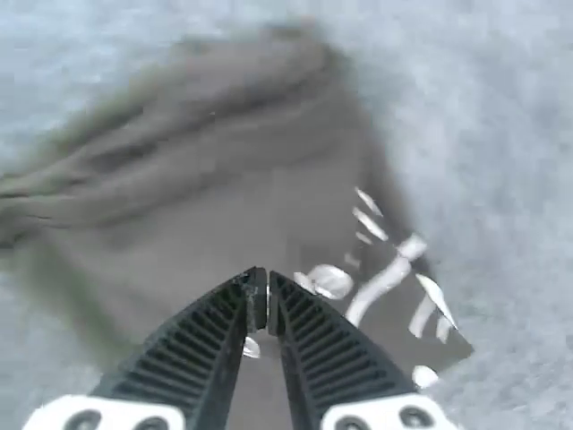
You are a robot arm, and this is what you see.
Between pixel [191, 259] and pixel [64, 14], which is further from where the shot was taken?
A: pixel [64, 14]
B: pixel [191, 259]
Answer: B
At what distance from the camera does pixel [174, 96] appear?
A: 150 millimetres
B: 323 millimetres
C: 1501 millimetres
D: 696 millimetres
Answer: A
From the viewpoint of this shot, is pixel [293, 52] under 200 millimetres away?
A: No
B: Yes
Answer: B
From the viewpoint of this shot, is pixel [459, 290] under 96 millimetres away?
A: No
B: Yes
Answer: A
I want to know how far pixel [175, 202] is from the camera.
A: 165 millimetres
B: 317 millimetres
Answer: A
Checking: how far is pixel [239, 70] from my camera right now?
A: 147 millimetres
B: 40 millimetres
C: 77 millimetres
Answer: A
